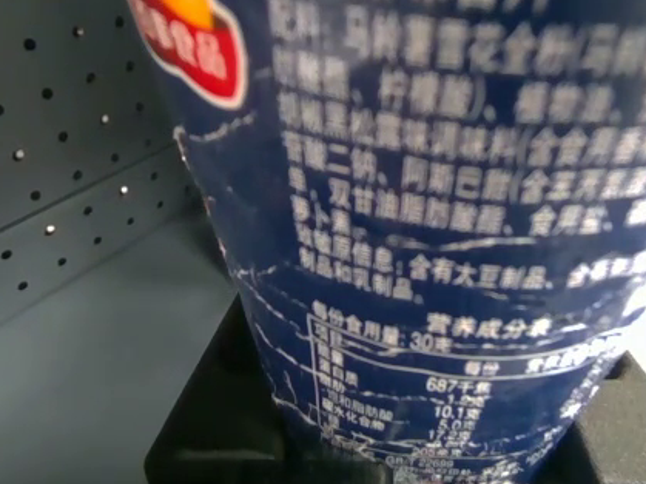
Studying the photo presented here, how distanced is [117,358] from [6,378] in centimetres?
4.7

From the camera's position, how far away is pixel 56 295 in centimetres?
27.8

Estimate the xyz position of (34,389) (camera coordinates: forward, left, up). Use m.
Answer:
(0.241, 0.133, -0.068)

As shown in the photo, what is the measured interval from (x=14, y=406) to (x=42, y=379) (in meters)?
0.01

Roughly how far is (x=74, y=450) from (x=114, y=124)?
0.16 metres

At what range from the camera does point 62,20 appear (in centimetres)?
22.3

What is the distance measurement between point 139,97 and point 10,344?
5.45 inches

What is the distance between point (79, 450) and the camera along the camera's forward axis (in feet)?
0.74

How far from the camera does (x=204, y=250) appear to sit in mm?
315

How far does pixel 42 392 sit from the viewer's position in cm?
24.1

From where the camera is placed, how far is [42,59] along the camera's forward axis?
0.22 metres

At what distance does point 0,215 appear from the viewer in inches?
9.33

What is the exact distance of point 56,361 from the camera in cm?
25.2

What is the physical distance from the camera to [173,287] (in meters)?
0.29

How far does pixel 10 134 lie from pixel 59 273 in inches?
3.12

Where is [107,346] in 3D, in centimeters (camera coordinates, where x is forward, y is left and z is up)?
(26.2, 10.9, -5.3)

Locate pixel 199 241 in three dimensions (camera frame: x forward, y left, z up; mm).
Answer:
(319, 76, 0)

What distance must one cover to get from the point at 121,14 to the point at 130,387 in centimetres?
17.7
